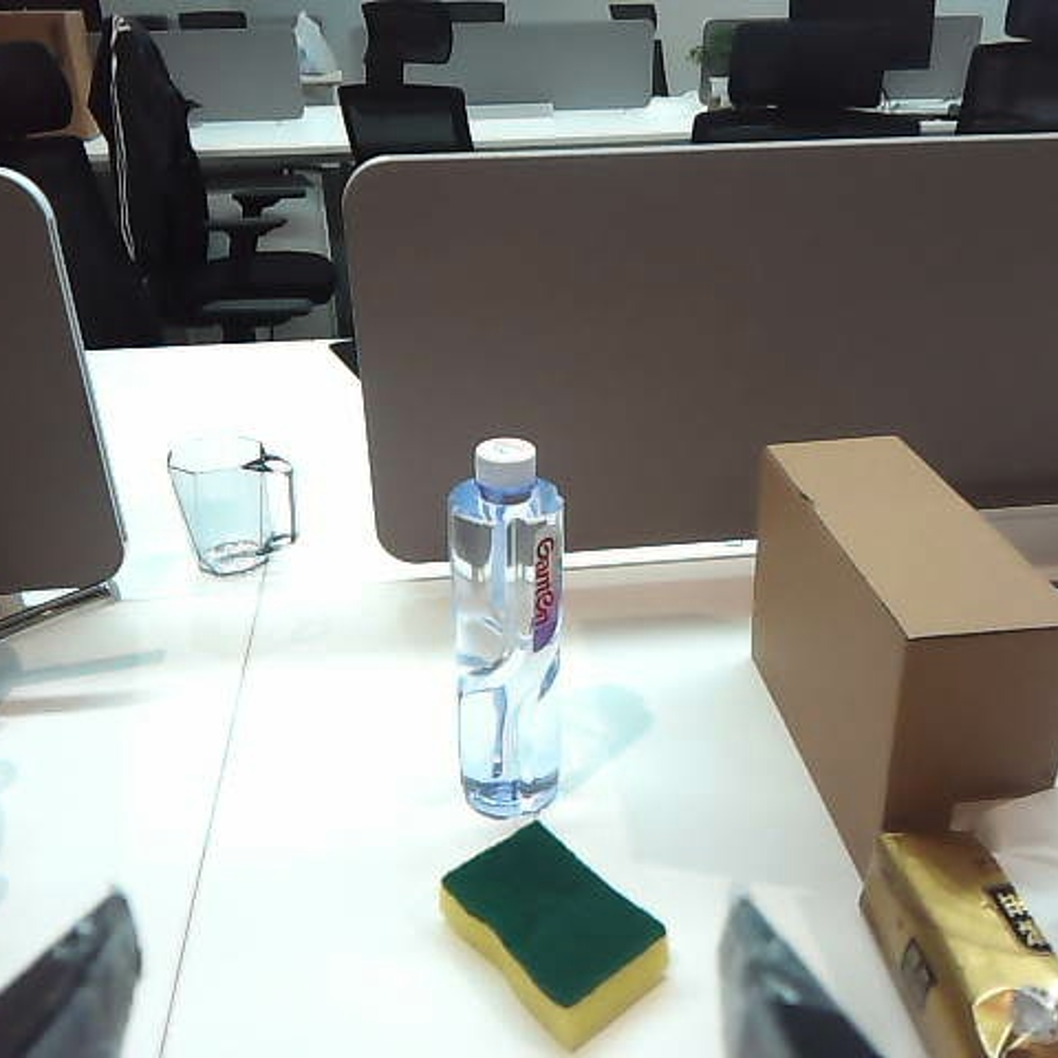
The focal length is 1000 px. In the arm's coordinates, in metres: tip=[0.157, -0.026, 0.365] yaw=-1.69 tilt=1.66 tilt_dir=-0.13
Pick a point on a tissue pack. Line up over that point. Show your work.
Tissue pack: pixel (984, 986)
Spot straight below the gripper: below the picture
Gap right in the picture ≈ 0.192 m
Gap up in the picture ≈ 0.248 m
Picture right, in the arm's axes = (cos(yaw), sin(yaw)) = (cos(-1.69), sin(-1.69)) = (-0.119, -0.993)
Picture up, in the arm's axes = (-sin(yaw), cos(yaw)) = (0.993, -0.119)
Move = gap right × picture right + gap up × picture up = 0.192 × (-0.119, -0.993) + 0.248 × (0.993, -0.119) = (0.223, -0.220) m
New position = tip + move = (0.157, -0.026) + (0.223, -0.220) = (0.380, -0.246) m
Distance to move = √(0.223² + (-0.220)²) = 0.313 m
Lined up before moving (within 0.02 m)? 0.313 ≥ 0.02, so no
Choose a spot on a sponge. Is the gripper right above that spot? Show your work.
Sponge: pixel (578, 953)
Spot straight below the gripper: below the picture
Gap right in the picture ≈ 0.018 m
Gap up in the picture ≈ 0.292 m
Picture right, in the arm's axes = (cos(yaw), sin(yaw)) = (cos(-1.69), sin(-1.69)) = (-0.119, -0.993)
Picture up, in the arm's axes = (-sin(yaw), cos(yaw)) = (0.993, -0.119)
Move = gap right × picture right + gap up × picture up = 0.018 × (-0.119, -0.993) + 0.292 × (0.993, -0.119) = (0.288, -0.053) m
New position = tip + move = (0.157, -0.026) + (0.288, -0.053) = (0.445, -0.079) m
Distance to move = √(0.288² + (-0.053)²) = 0.293 m
Lined up (within 0.02 m)? 0.293 ≥ 0.02, so no
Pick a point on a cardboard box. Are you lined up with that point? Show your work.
Cardboard box: pixel (922, 660)
Spot straight below the gripper: below the picture
Gap right in the picture ≈ 0.187 m
Gap up in the picture ≈ 0.340 m
Picture right, in the arm's axes = (cos(yaw), sin(yaw)) = (cos(-1.69), sin(-1.69)) = (-0.119, -0.993)
Picture up, in the arm's axes = (-sin(yaw), cos(yaw)) = (0.993, -0.119)
Move = gap right × picture right + gap up × picture up = 0.187 × (-0.119, -0.993) + 0.340 × (0.993, -0.119) = (0.315, -0.226) m
New position = tip + move = (0.157, -0.026) + (0.315, -0.226) = (0.472, -0.252) m
Distance to move = √(0.315² + (-0.226)²) = 0.388 m
Lined up (within 0.02 m)? 0.388 ≥ 0.02, so no
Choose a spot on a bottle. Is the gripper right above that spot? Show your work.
Bottle: pixel (505, 512)
Spot straight below the gripper: below the picture
Gap right in the picture ≈ -0.009 m
Gap up in the picture ≈ 0.408 m
Picture right, in the arm's axes = (cos(yaw), sin(yaw)) = (cos(-1.69), sin(-1.69)) = (-0.119, -0.993)
Picture up, in the arm's axes = (-sin(yaw), cos(yaw)) = (0.993, -0.119)
Move = gap right × picture right + gap up × picture up = -0.009 × (-0.119, -0.993) + 0.408 × (0.993, -0.119) = (0.406, -0.040) m
New position = tip + move = (0.157, -0.026) + (0.406, -0.040) = (0.563, -0.066) m
Distance to move = √(0.406² + (-0.040)²) = 0.408 m
Lined up (within 0.02 m)? 0.408 ≥ 0.02, so no
